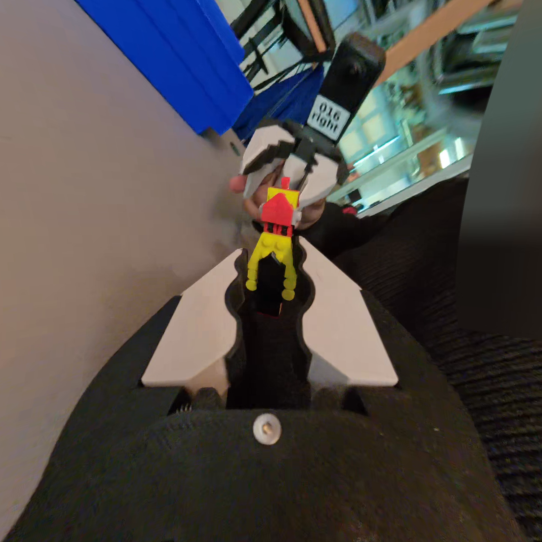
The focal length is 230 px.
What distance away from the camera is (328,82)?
226 mm

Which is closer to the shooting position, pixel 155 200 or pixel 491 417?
pixel 491 417

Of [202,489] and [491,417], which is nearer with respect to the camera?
[202,489]

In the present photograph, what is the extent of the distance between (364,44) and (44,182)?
26.6 centimetres

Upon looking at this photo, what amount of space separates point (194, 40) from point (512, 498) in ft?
1.427

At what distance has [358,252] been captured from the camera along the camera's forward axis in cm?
27.1

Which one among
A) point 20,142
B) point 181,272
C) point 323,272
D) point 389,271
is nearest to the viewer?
point 323,272

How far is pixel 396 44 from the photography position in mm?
2046

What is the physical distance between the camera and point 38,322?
0.109 meters

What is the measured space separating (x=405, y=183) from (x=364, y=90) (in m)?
4.855

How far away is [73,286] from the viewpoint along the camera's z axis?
0.128m

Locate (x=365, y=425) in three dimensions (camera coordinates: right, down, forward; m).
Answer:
(0.021, 0.034, 0.051)

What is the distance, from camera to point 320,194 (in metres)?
0.178

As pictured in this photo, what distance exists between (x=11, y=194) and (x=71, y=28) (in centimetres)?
21.2

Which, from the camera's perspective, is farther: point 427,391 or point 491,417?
point 491,417

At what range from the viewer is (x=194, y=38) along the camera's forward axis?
25.9cm

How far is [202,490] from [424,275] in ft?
0.707

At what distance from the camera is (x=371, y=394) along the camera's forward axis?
0.199 feet

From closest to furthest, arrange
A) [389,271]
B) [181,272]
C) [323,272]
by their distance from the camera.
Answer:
1. [323,272]
2. [181,272]
3. [389,271]

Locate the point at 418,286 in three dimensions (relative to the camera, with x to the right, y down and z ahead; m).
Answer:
(0.123, 0.013, 0.195)

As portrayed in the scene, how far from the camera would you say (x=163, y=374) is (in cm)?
6.5

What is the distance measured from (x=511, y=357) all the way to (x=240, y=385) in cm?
16.9

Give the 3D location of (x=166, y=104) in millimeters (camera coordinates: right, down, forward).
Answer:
(-138, -219, 307)
